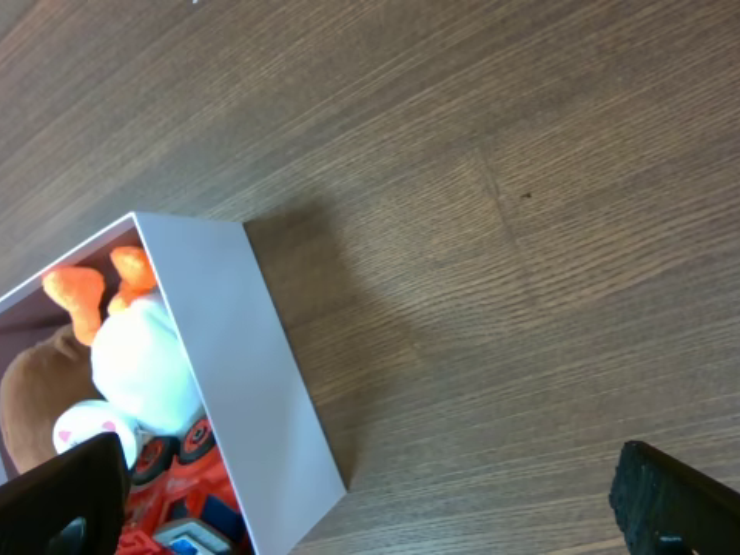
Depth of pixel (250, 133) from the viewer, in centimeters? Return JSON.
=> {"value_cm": 34}
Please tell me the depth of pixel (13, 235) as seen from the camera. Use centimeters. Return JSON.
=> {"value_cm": 44}
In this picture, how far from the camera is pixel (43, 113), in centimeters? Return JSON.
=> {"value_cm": 42}
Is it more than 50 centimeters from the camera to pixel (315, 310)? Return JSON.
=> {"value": false}
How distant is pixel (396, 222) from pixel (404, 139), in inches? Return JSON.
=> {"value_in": 2}
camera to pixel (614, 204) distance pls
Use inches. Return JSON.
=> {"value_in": 10}
